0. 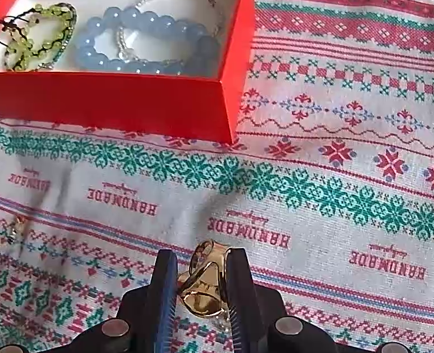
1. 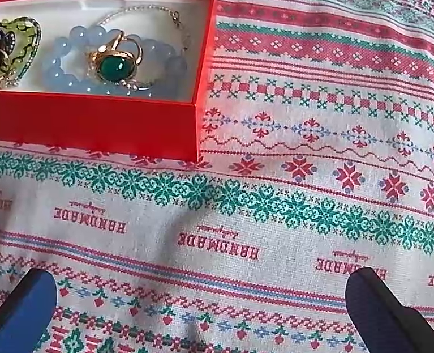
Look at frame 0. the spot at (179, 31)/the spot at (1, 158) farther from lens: the spot at (1, 158)
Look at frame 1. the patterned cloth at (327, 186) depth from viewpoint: 19.0 cm
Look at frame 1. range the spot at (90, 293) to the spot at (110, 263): 2.1 cm
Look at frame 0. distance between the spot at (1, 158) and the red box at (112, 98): 11.3 cm
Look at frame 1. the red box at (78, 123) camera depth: 17.7 cm
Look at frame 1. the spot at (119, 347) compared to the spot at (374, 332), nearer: the spot at (374, 332)
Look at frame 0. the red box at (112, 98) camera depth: 17.5 cm
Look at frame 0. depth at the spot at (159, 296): 8.7 cm
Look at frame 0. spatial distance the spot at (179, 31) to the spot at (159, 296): 14.5 cm
